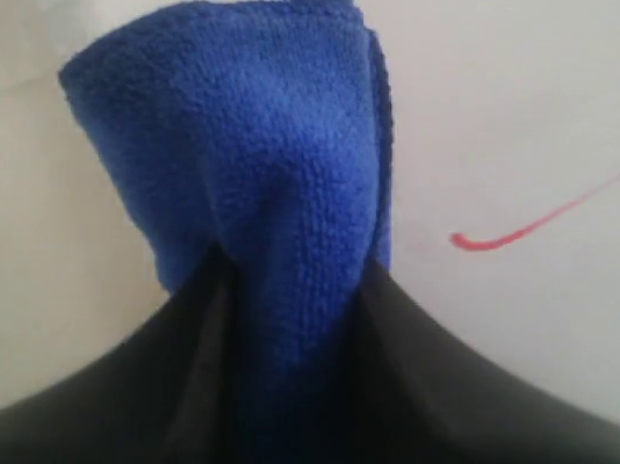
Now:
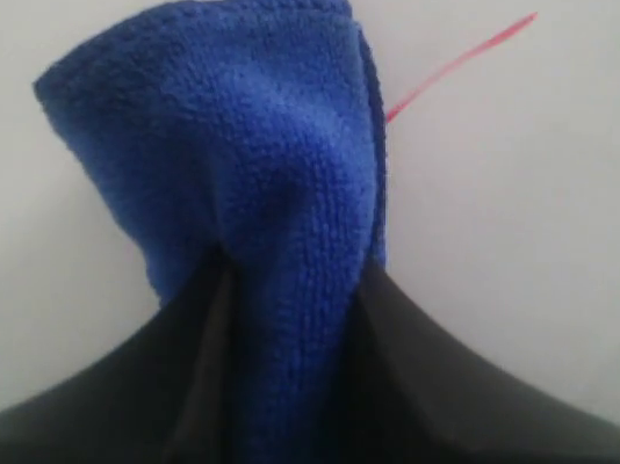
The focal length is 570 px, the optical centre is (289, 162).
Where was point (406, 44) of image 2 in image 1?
out of view
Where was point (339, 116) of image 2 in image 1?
moved
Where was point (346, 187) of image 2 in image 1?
moved
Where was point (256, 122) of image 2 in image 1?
moved
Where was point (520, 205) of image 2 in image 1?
out of view
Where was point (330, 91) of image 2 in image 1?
moved
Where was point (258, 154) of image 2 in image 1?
moved
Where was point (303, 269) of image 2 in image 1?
moved
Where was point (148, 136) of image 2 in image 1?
moved
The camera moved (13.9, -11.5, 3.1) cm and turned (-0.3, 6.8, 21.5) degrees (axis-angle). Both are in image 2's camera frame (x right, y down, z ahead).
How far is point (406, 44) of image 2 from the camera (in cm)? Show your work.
Match in image 1: out of view, so can't triangulate
Depth by eye ≈ 14.4 cm
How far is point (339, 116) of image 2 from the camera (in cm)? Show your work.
Match in image 1: it moved, so can't triangulate
Depth by eye ≈ 10.5 cm
